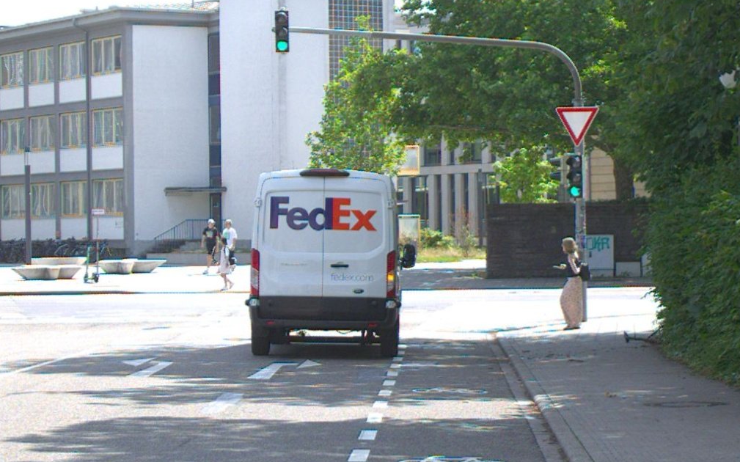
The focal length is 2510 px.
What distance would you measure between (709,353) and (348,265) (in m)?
5.00

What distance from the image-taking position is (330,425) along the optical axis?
21165 mm

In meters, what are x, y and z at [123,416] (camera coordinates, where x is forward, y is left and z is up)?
(22.06, 2.17, -1.62)

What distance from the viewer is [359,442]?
64.2 ft

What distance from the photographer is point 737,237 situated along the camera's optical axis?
26.9m

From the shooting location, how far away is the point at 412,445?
1926 centimetres

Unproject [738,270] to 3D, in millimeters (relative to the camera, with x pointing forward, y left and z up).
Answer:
(28414, -4149, -446)

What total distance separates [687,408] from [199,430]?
16.0 ft

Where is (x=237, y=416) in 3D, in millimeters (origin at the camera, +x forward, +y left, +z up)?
(22084, 1162, -1628)

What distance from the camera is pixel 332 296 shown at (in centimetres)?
3331

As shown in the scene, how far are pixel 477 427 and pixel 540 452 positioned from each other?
260 centimetres

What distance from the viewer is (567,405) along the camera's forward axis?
23830 mm

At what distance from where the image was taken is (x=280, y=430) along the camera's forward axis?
20641 mm

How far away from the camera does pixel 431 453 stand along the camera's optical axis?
18501 mm

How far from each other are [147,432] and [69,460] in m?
2.91

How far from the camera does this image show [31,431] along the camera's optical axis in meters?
20.2

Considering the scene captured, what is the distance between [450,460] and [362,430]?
10.2 feet
